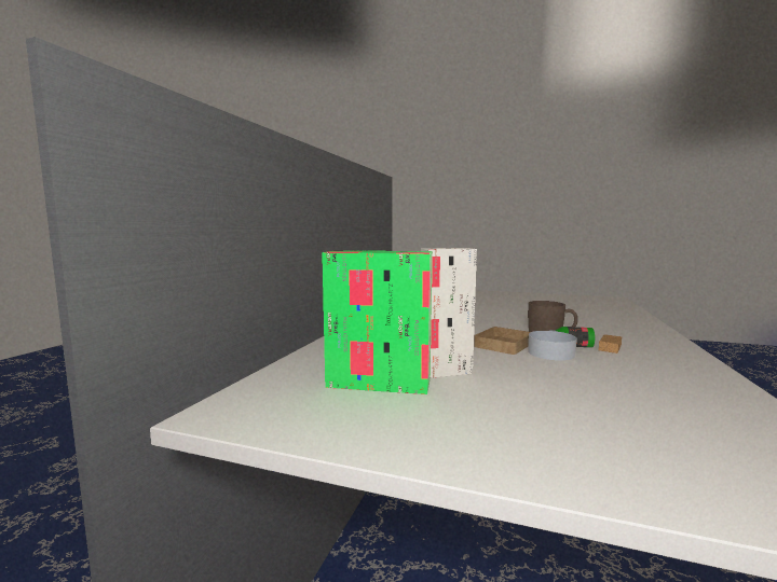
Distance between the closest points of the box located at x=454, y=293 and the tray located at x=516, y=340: 15.3 centimetres
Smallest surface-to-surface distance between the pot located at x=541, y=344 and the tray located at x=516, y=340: 1.1 centimetres
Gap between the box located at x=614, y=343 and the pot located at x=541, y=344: 7.4 centimetres
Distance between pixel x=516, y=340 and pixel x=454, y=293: 37.6 centimetres
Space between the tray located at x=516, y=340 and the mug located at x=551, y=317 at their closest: 5.7 centimetres
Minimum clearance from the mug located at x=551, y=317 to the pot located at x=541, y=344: 7.8 centimetres
